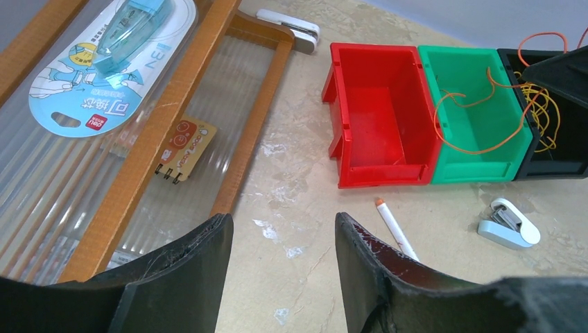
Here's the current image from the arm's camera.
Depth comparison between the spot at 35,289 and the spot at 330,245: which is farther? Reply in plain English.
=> Looks like the spot at 330,245.
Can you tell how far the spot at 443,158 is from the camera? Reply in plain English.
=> I'd say 36.1 centimetres.
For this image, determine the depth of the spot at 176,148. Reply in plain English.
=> Estimated at 35.5 centimetres.
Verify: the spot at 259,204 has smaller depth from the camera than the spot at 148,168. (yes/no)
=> No
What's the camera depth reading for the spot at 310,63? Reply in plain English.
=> Its depth is about 46.4 centimetres.
